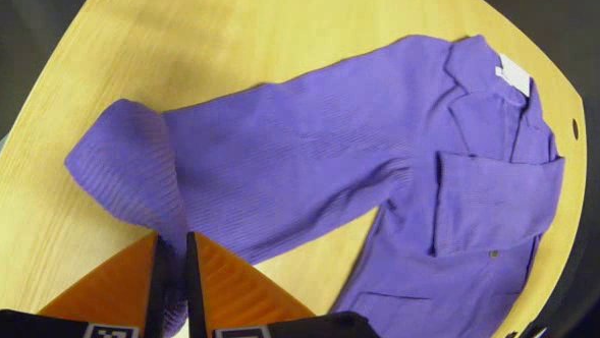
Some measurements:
**Question:** Which one is more in the foreground, the surface at (148, 244) or the surface at (282, 23)? Tell me briefly.
**Answer:** the surface at (148, 244)

**Question:** Is the surface at (155, 83) less than 0.09 m from the camera?
**Answer:** No

**Question:** Guess how far the surface at (91, 254) is from the lens. Tell me briefly.
**Answer:** About 0.190 m.

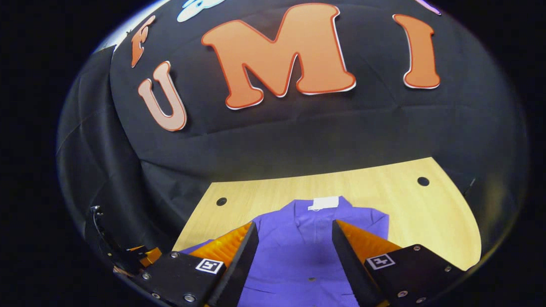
**Question:** Which one is more in the foreground, the surface at (292, 50) or the surface at (321, 125)? Tell me briefly.
**Answer:** the surface at (292, 50)

**Question:** Is the surface at (387, 84) less than 0.5 m from the camera?
**Answer:** Yes

**Question:** Guess how far the surface at (337, 41) is from the lens. Tell me briefly.
**Answer:** About 0.267 m.

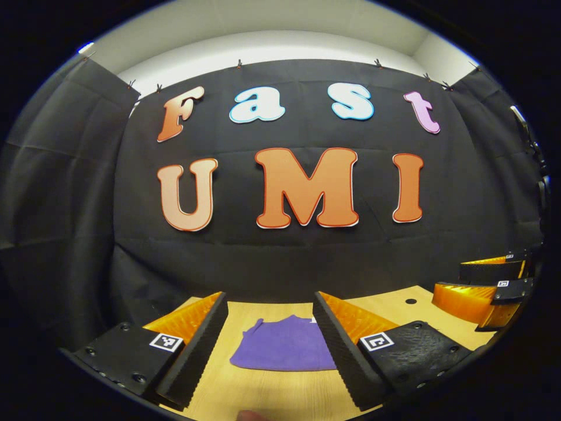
**Question:** Which one is more in the foreground, the surface at (392, 131) or the surface at (190, 254)? Tell me briefly.
**Answer:** the surface at (392, 131)

**Question:** Is the surface at (234, 304) less than 0.5 m from the camera?
**Answer:** No

**Question:** Guess how far the surface at (238, 82) is from the lens. Tell me briefly.
**Answer:** About 0.718 m.

